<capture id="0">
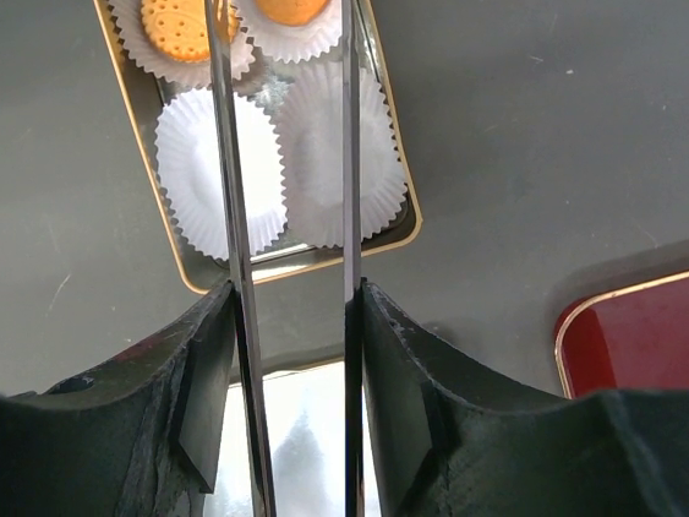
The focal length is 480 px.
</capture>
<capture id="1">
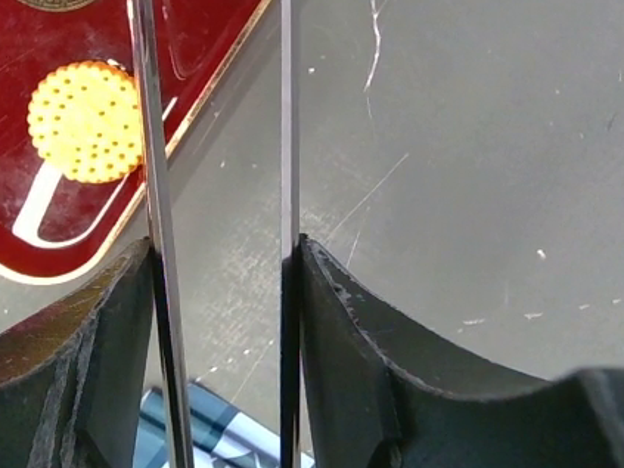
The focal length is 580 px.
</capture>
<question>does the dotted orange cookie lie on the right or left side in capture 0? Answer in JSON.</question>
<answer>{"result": "left"}</answer>
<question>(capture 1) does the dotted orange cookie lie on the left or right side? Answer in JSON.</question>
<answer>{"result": "left"}</answer>
